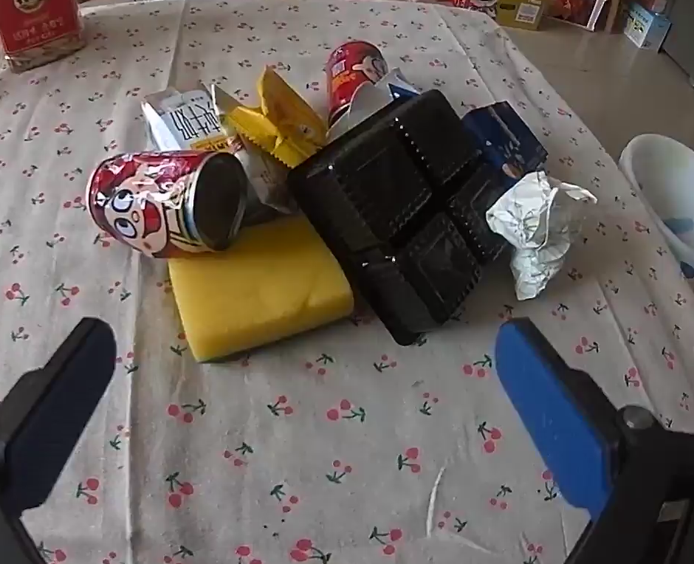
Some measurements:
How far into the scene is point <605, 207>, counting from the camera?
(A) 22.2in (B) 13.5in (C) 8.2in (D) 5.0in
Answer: B
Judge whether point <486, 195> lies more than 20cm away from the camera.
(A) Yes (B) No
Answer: A
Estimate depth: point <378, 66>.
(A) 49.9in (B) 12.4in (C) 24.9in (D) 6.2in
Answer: B
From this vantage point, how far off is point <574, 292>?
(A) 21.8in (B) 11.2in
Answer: B
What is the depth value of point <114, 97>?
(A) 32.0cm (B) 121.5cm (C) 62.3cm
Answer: A
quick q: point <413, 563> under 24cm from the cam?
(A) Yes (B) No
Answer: A
